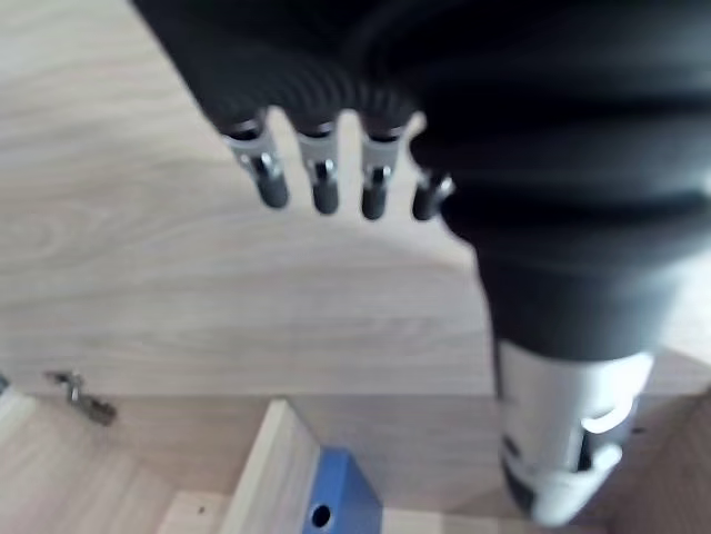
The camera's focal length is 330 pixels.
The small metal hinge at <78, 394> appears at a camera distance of 415 mm.
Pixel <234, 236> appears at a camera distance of 245 mm.
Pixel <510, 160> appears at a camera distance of 45 mm.
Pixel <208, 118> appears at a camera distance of 88 mm.
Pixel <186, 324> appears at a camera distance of 305 mm.
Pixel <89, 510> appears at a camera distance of 505 mm.
